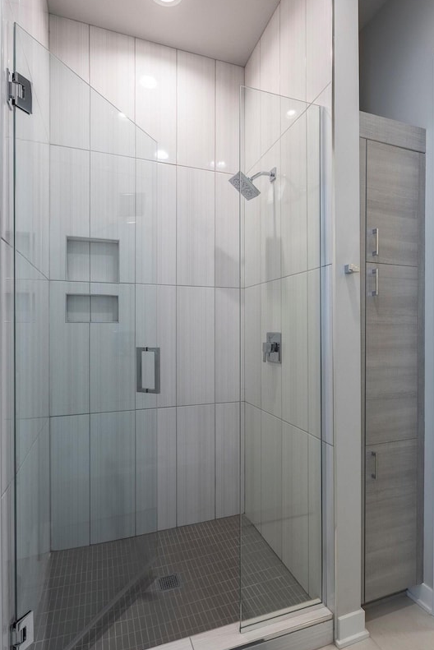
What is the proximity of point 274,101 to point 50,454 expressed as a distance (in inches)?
62.3

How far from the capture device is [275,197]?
4.91 ft

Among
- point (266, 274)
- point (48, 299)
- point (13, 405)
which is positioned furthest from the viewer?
point (266, 274)

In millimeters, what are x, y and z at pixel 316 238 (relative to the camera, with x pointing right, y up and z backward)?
(399, 348, -1488)

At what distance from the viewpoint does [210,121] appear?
2230mm

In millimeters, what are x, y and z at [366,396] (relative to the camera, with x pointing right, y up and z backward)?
(619, -294, -1541)

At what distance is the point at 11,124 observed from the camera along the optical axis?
1.07 meters

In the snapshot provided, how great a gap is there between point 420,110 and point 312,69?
540 mm

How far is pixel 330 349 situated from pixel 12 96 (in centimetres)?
130

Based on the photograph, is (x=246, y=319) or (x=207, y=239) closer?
(x=246, y=319)

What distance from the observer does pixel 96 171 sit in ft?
4.75

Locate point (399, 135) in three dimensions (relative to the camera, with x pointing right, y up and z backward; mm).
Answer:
(780, 807, -1553)

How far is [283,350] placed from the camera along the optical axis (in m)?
1.55

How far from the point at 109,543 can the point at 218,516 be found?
935mm

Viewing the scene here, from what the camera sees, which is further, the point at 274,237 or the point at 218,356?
the point at 218,356

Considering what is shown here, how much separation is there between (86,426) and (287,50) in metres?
1.90

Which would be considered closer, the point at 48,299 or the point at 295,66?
the point at 48,299

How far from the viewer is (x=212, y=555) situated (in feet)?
6.26

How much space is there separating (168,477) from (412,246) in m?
1.76

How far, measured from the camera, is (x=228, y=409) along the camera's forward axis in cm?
231

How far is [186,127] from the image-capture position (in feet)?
7.15

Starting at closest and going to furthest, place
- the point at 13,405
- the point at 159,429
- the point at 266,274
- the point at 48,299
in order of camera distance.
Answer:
1. the point at 13,405
2. the point at 48,299
3. the point at 266,274
4. the point at 159,429

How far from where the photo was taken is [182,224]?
7.15 feet
